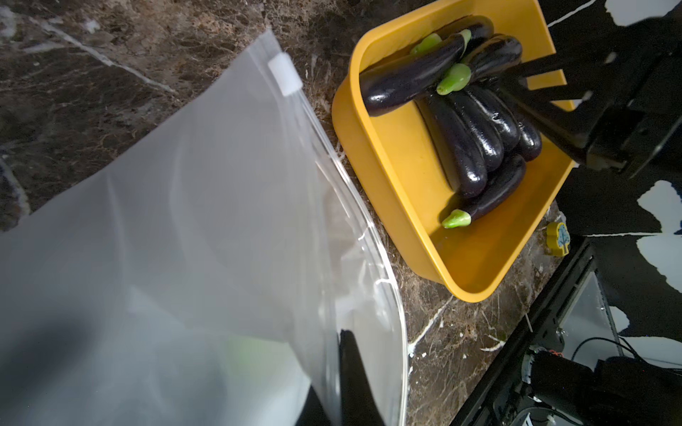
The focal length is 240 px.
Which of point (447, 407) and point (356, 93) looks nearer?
point (356, 93)

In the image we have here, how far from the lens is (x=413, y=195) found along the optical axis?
28.9 centimetres

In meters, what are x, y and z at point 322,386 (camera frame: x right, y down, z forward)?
(-0.004, 0.048, 0.067)

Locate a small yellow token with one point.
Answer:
(558, 240)

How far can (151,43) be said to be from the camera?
0.610 ft

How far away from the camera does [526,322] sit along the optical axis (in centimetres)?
37.6

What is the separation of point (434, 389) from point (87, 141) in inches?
15.77

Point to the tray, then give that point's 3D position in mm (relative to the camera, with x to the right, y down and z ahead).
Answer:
(479, 269), at (154, 63, 254)

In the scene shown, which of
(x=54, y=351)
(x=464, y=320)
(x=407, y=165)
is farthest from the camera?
(x=464, y=320)

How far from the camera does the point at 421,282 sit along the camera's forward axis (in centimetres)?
28.7

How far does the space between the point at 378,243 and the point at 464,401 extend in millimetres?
245

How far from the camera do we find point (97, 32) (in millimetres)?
172

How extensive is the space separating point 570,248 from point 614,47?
0.50 meters

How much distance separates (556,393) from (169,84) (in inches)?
21.05

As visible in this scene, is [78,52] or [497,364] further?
[497,364]

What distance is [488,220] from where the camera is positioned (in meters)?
0.31

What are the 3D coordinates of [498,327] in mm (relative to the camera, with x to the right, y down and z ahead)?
(240, 165, 348)

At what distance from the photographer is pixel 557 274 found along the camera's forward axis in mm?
435

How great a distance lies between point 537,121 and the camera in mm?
167
